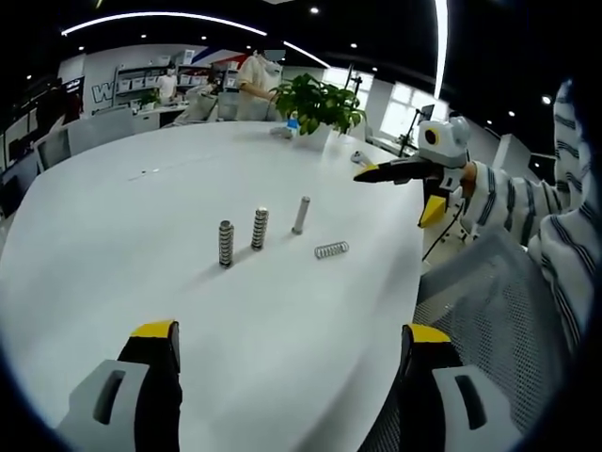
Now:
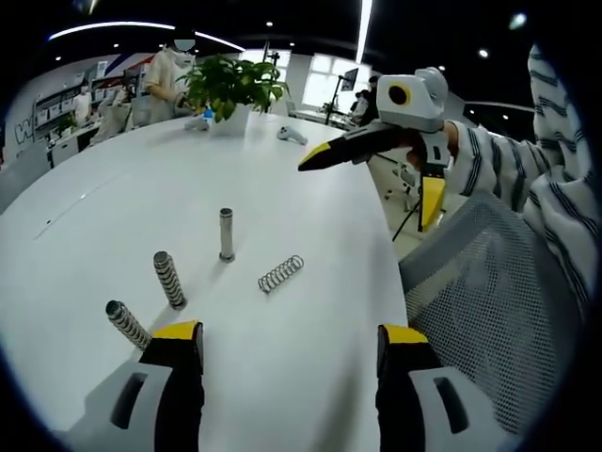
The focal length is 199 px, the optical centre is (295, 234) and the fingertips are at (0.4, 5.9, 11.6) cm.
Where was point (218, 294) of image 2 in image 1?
[285, 250]
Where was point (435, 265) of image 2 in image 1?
[447, 282]
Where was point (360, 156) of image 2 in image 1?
[400, 179]
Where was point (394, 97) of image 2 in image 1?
[428, 138]
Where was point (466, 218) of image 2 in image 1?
[479, 247]
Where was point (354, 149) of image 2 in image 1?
[396, 173]
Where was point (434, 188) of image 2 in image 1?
[435, 203]
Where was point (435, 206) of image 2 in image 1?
[432, 214]
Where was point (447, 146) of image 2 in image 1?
[460, 179]
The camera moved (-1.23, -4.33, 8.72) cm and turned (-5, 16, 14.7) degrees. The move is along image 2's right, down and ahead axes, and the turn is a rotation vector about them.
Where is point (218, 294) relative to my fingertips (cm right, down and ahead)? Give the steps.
Match in image 1: (285, 250)
Lens distortion: too large to triangulate
Depth ≈ 16.7 cm
Right of the camera ≈ -7.0 cm
Down from the camera ≈ 5.5 cm
From the fingertips = (right, down, depth) - fingertips = (-7.0, 5.5, 16.7) - (0.4, 5.9, 11.6) = (-7.4, -0.4, 5.1) cm
Between the fingers? no
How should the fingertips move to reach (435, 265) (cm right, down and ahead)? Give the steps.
Match in image 1: (447, 282)
Lens distortion: too large to triangulate
Depth ≈ 21.4 cm
Right of the camera ≈ 18.4 cm
Down from the camera ≈ 4.0 cm
From the fingertips = (right, down, depth) - fingertips = (18.4, 4.0, 21.4) - (0.4, 5.9, 11.6) = (18.0, -1.9, 9.8) cm
Between the fingers? no
